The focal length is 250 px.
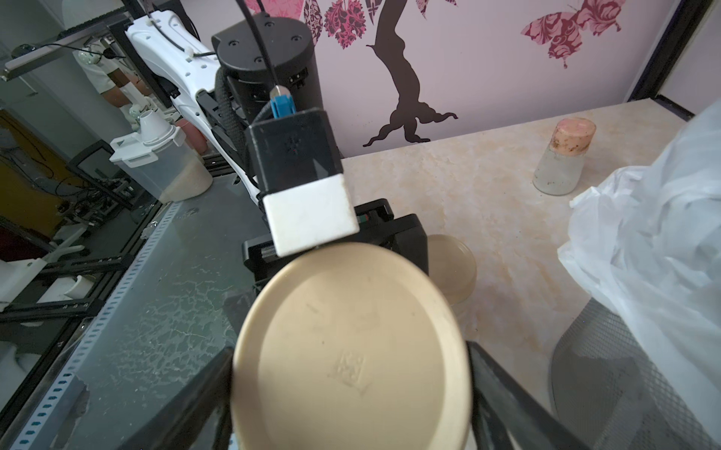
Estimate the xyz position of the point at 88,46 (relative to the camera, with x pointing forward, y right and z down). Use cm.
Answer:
(62.4, -65.4, -39.4)

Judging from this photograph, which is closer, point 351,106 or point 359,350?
point 359,350

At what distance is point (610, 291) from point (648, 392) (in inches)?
3.19

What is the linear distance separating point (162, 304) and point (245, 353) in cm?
57.0

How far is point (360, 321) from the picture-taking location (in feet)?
0.284

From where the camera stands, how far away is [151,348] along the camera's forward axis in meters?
0.459

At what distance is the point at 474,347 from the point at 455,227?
407 mm

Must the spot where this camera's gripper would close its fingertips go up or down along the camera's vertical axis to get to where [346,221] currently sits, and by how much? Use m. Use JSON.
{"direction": "up", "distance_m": 0.049}

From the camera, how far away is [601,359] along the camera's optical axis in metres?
0.207

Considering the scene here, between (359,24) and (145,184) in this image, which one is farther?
(145,184)

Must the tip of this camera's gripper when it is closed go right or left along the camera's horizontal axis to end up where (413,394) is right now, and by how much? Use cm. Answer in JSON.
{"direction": "right", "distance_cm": 1.8}

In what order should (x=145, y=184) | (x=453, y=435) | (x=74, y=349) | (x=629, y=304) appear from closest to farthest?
(x=453, y=435) < (x=629, y=304) < (x=74, y=349) < (x=145, y=184)

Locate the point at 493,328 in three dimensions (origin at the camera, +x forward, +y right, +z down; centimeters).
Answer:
(34.9, 19.7, 14.5)

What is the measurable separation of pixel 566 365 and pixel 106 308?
0.805 m

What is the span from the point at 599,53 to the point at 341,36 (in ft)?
1.815

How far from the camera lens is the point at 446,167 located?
1.873ft

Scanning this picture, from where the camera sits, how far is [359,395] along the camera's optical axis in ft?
0.258

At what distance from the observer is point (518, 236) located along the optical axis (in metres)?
0.425

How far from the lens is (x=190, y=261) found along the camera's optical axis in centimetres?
58.0

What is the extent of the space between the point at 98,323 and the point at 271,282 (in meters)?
0.682

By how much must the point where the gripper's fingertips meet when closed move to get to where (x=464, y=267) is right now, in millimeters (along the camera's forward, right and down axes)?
(200, 131, 5)

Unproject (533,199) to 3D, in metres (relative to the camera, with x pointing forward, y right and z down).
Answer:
(0.462, 0.334, -0.029)

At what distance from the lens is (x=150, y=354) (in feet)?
1.485

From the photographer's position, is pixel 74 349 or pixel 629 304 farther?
pixel 74 349

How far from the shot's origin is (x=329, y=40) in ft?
1.815

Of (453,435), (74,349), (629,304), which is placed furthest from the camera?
(74,349)

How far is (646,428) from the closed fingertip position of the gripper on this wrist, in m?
0.232
